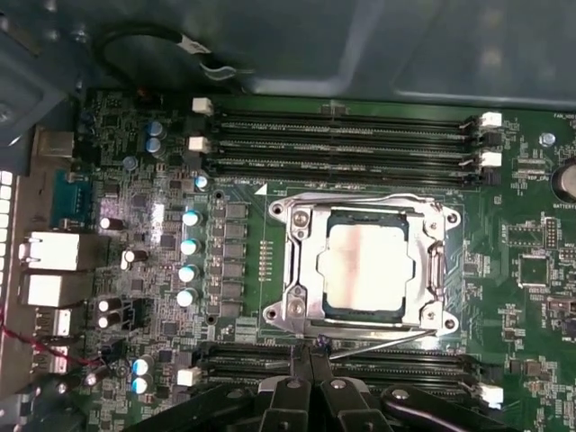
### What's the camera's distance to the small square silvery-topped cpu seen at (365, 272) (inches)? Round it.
7

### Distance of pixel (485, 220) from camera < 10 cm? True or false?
false

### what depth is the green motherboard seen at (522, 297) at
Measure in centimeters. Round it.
19

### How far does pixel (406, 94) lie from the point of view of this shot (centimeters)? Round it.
19

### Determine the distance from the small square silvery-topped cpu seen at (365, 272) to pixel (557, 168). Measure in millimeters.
123

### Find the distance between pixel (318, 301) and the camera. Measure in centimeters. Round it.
19

